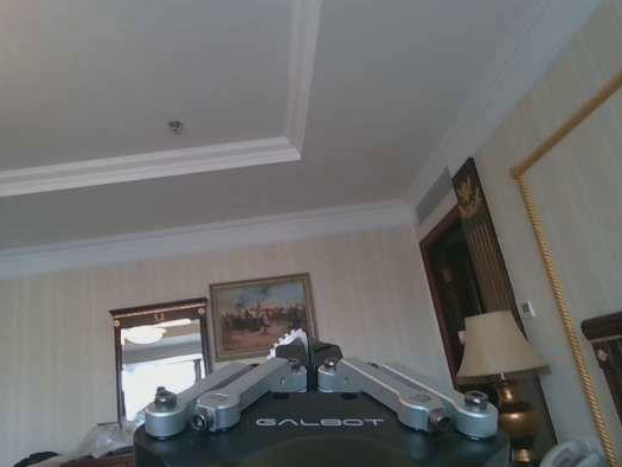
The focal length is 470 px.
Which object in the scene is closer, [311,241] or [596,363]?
[596,363]

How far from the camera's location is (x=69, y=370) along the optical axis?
336.8 centimetres

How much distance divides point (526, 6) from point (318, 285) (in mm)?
2354

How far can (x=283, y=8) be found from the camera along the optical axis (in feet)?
6.53

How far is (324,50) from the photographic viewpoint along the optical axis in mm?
2121

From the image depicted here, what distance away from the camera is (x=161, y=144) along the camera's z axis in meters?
2.79

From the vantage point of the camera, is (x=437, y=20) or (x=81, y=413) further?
(x=81, y=413)

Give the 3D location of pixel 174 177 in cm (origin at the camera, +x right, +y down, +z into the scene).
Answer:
(-88.1, -36.3, 295.4)

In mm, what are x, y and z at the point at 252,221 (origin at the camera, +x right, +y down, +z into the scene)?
(-490, -103, 3875)

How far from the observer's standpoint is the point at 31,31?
1833 mm

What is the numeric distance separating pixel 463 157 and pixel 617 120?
120.1 centimetres

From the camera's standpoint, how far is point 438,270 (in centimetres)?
375.2

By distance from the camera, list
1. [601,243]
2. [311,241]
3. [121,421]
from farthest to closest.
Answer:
[311,241] → [121,421] → [601,243]

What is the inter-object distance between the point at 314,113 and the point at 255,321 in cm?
176.0

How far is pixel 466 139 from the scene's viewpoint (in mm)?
2898

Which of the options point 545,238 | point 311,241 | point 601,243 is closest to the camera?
point 601,243

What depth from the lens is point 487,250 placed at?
2802mm

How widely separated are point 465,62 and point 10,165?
8.679 ft

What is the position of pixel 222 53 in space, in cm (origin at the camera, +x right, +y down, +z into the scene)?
(-41.8, -84.2, 216.8)

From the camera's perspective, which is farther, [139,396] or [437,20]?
[139,396]

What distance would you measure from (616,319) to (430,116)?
1525mm

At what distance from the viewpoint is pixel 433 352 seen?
365.3 cm

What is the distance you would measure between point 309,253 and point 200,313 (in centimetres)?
100.6
